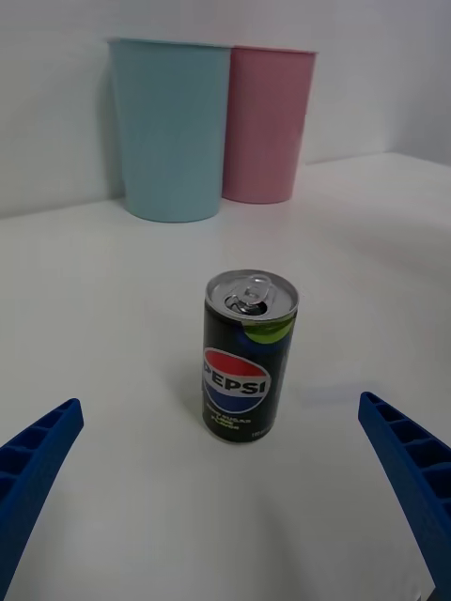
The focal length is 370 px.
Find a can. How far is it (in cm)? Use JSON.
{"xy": [248, 331], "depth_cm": 19.1}
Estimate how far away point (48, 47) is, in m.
0.472
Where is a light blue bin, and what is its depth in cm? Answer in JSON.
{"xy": [173, 115], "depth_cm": 46.5}
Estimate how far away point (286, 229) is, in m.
0.547
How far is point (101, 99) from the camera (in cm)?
53.6
